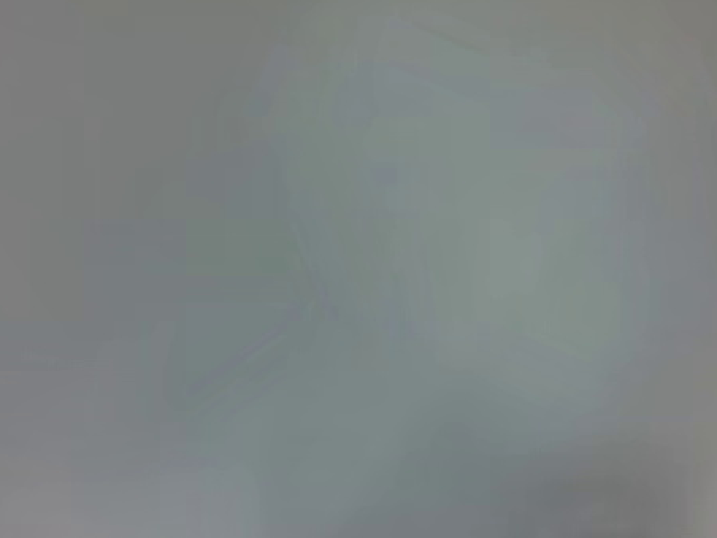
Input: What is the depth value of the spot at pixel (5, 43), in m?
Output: 0.241 meters.
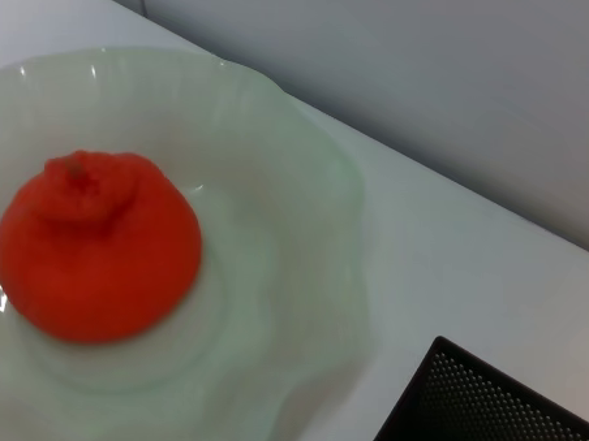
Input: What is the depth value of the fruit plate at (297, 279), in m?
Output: 0.367 meters.
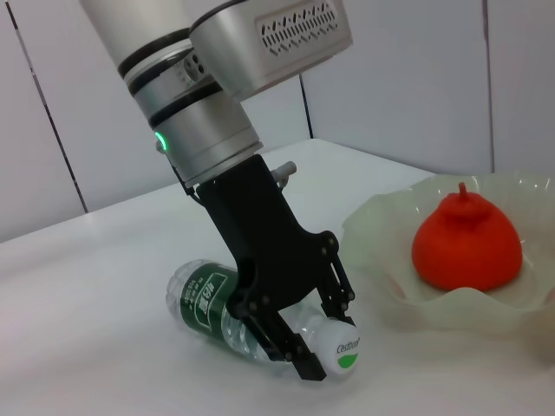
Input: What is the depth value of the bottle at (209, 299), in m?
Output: 0.403 meters.
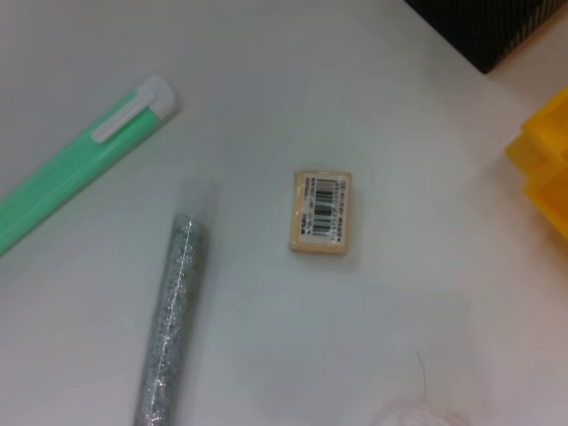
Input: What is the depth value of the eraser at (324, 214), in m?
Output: 0.208 meters.
